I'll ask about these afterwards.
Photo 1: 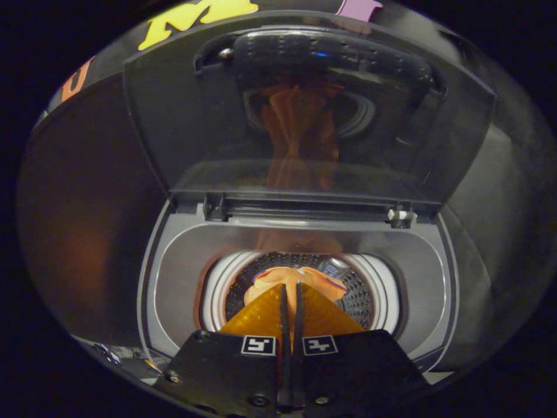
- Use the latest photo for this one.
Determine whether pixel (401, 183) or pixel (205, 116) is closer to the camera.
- Pixel (205, 116) is nearer the lens.
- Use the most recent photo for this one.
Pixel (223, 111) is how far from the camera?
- Depth: 13.2 centimeters.
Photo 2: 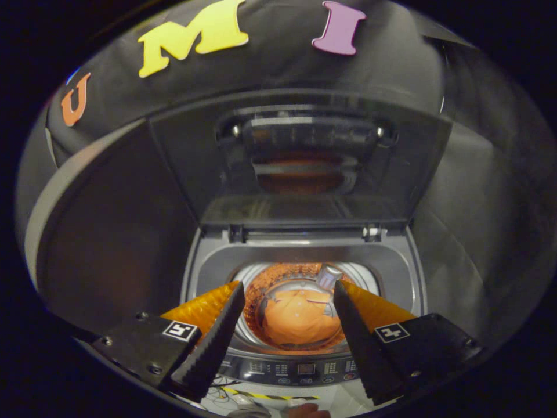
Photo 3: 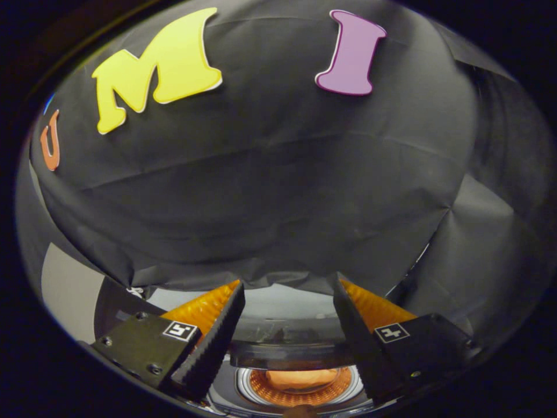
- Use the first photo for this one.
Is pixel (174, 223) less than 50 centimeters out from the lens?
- Yes.
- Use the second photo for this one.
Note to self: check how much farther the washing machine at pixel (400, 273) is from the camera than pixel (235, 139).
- 5.4 centimeters, approximately.
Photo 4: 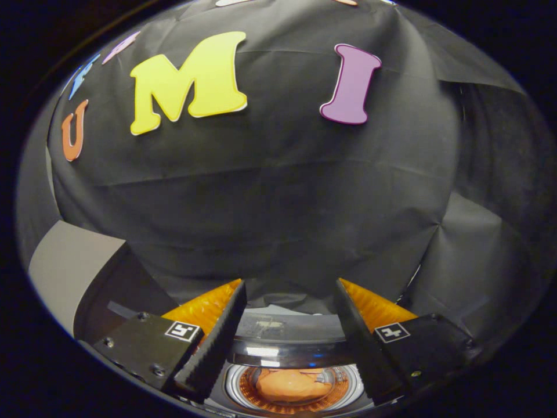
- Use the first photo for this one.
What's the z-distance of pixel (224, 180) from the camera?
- The camera is 19.4 centimeters from pixel (224, 180).
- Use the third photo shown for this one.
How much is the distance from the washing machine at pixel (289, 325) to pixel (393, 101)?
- They're about 55.5 centimeters apart.
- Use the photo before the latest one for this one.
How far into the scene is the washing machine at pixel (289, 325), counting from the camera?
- About 25.3 centimeters.
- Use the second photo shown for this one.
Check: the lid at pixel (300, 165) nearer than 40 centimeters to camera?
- Yes.
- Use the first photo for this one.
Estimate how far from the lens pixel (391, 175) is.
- I'd estimate 16.3 centimeters.
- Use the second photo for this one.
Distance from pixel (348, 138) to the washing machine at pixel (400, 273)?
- Best guess: 24.5 centimeters.
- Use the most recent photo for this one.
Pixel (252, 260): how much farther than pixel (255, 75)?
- About 42.0 centimeters.
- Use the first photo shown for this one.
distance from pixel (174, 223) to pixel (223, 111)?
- About 16.5 centimeters apart.
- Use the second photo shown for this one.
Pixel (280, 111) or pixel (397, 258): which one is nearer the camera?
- Going with pixel (280, 111).
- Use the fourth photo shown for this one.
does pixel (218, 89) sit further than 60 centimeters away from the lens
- No.
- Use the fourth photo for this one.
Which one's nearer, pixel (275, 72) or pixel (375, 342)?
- Closer: pixel (375, 342)
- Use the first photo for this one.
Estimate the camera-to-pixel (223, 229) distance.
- 21.8 centimeters from the camera.
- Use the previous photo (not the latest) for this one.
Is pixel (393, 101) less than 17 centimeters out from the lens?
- No.
